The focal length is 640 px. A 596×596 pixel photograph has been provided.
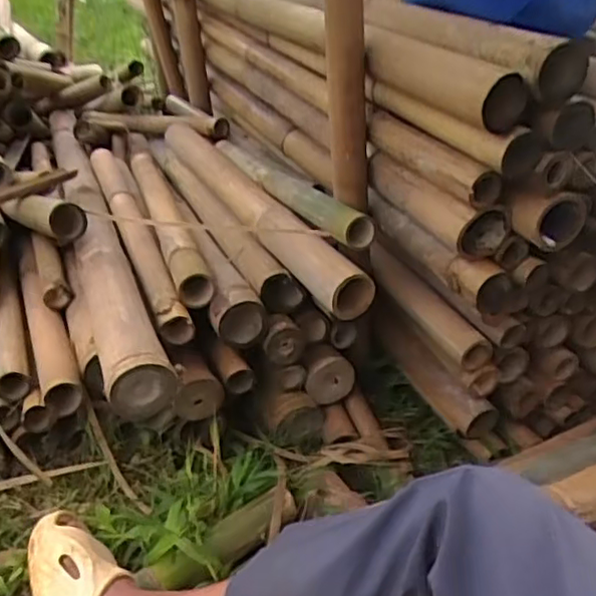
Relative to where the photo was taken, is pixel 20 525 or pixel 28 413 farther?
pixel 28 413

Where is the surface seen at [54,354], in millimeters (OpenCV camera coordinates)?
(-393, 92, 1027)

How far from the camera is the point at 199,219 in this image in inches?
51.31

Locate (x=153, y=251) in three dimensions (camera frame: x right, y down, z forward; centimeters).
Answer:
(-23.9, -7.7, 105.6)

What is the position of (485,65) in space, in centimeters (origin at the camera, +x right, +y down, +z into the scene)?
(21.1, -26.1, 73.1)

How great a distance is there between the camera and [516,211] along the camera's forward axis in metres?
0.817

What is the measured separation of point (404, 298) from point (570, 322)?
0.251 m

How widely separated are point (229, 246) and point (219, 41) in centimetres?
80.2

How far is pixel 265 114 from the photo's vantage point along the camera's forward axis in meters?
1.458

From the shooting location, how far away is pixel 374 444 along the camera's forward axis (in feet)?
3.213

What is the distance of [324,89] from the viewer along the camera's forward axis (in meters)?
1.120

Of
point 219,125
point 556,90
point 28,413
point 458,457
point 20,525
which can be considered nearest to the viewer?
point 556,90

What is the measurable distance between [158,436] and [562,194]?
0.646 meters

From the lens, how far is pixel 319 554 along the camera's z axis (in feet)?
1.944

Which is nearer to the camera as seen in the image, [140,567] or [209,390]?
[140,567]

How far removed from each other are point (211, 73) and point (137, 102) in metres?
0.377

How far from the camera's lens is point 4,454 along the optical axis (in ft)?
2.906

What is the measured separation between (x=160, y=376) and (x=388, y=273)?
45.6 centimetres

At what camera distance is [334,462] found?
0.951 m

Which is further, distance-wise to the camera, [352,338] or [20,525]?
[352,338]

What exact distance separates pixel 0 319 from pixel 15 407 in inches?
6.49

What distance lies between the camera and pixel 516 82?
70.4 centimetres

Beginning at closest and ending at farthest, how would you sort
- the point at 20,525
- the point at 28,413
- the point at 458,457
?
the point at 20,525 < the point at 28,413 < the point at 458,457
